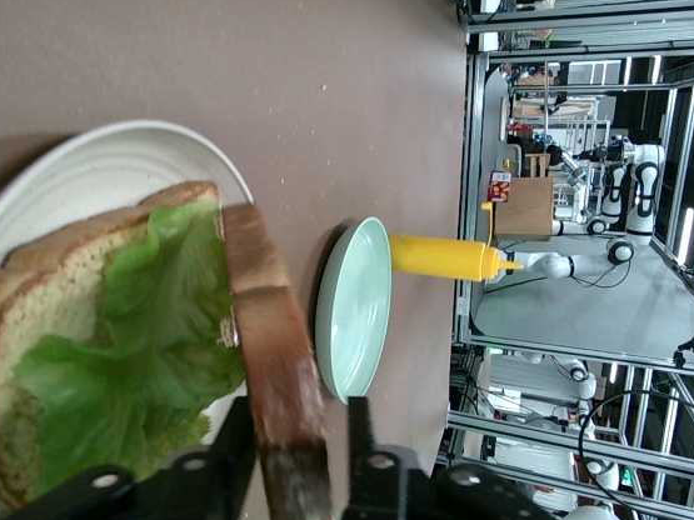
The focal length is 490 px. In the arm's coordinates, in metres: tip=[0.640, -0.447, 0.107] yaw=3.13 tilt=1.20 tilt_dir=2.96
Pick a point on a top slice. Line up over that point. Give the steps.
Top slice: pixel (278, 360)
Going straight down, the gripper lands at: (116, 379)
Error right in the picture ≈ -0.017 m, after correcting for the viewing angle (in raw pixels, the point is right of the landing spot)
Error up in the picture ≈ 0.032 m
Picture right, in the arm's axes = (cos(yaw), sin(yaw)) = (cos(3.13), sin(3.13)) = (-1.000, 0.012)
Picture up, in the arm's axes = (-sin(yaw), cos(yaw)) = (-0.012, -1.000)
Move = error right · picture right + error up · picture up = -0.017 · (-1.000, 0.012) + 0.032 · (-0.012, -1.000) = (0.017, -0.032) m
Goal = tip + move = (0.640, -0.447) + (0.017, -0.032) = (0.657, -0.479) m
Length of the move = √(0.017² + (-0.032)²) = 0.036 m
Already lined up (within 0.02 m)? 0.036 ≥ 0.02, so no
